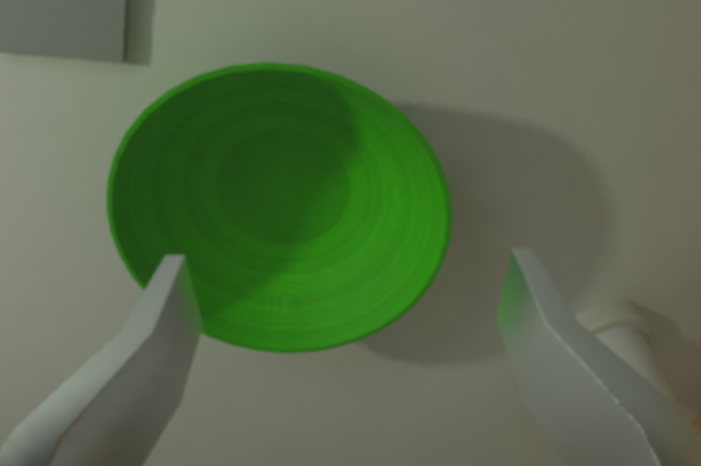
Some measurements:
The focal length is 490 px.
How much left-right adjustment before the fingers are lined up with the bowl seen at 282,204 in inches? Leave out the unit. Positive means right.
-1.4

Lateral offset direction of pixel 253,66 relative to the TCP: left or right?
left

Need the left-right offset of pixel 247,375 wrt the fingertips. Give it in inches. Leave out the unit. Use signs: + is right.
-3.1

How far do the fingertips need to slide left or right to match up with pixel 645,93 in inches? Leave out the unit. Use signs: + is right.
+7.1

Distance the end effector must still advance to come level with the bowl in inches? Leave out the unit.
6.6

